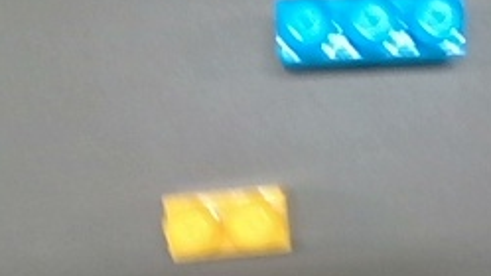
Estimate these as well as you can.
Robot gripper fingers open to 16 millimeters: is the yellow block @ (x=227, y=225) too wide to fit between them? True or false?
True
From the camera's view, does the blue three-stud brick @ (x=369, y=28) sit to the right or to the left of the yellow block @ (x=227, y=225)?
right
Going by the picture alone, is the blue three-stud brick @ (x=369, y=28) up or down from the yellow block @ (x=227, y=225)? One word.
up
